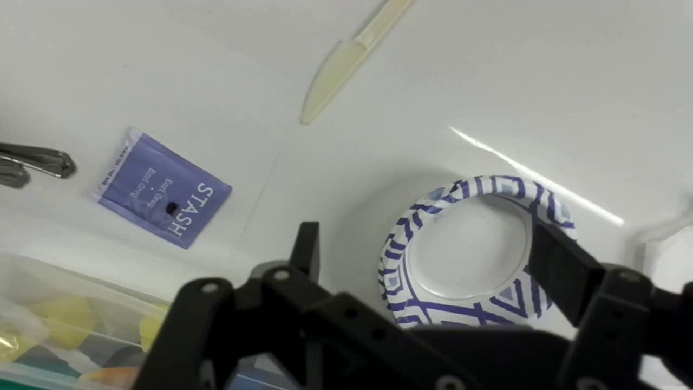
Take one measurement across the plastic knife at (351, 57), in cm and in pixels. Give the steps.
True span ≈ 1.8 cm
Opposite edges: (338, 46), (359, 64)
Span in the image = √((359 - 338)² + (64 - 46)²) = 28 px
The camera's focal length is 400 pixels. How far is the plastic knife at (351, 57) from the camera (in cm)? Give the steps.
Depth = focal length × true span / span in the image = 400 × 1.8 / 28 = 25.7 cm
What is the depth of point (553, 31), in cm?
27.3
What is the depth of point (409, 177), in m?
0.308
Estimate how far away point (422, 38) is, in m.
0.269
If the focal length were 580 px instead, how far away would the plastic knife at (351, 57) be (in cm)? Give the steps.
Depth = focal length × true span / span in the image = 580 × 1.8 / 28 = 37.3 cm
